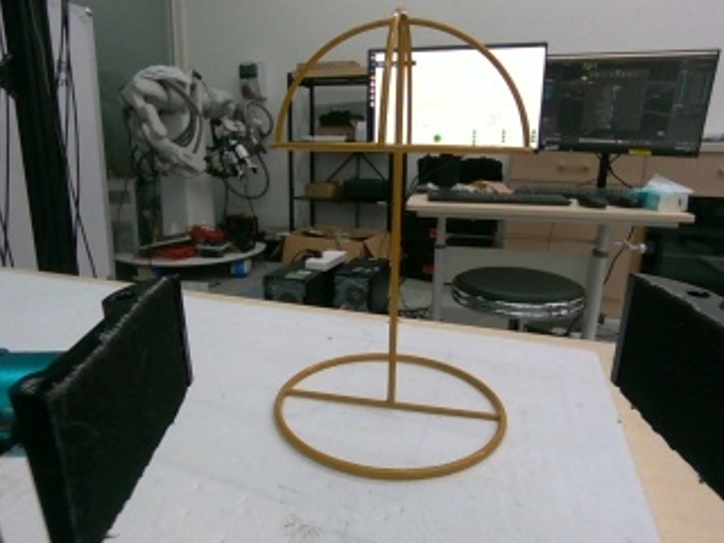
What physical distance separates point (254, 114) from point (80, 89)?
5.062 feet

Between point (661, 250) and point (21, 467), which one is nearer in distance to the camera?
point (21, 467)

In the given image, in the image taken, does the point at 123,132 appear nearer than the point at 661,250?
No

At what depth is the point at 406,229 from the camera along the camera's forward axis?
119.18 inches

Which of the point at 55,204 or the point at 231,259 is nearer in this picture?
the point at 55,204

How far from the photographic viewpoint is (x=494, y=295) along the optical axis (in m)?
1.137

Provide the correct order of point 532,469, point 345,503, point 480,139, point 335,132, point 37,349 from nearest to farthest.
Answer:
point 345,503, point 532,469, point 37,349, point 480,139, point 335,132

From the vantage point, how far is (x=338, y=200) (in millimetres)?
3235

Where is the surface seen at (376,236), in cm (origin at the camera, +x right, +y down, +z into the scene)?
(8.4, -20.6, 288.8)

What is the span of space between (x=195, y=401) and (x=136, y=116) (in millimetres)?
2727

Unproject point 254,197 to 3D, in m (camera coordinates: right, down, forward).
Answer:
(-0.777, -0.532, 3.532)

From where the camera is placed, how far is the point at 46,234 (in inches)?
52.71

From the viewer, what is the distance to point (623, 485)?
0.273m

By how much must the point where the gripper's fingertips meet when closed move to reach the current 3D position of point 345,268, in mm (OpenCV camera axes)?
(-73, -20, 1827)

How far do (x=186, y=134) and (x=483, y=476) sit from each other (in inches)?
118.31

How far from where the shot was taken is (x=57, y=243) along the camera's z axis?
1.356 metres

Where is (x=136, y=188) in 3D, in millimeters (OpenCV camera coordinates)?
(-1361, -500, 2924)

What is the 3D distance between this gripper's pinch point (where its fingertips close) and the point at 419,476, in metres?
0.194

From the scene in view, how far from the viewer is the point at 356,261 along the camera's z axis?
205.4 cm

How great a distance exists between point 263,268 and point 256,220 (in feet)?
1.388

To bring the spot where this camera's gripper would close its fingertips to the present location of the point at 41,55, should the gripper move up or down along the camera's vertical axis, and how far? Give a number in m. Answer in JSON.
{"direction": "up", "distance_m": 0.568}

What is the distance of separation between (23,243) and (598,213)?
1.844 meters

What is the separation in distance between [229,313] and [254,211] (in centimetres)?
313.6

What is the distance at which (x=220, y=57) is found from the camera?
3.422m

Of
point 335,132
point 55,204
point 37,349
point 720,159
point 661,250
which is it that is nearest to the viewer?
point 37,349

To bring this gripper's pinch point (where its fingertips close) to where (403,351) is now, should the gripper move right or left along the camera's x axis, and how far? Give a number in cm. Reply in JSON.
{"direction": "right", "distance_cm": 3.1}

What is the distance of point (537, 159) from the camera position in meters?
2.378
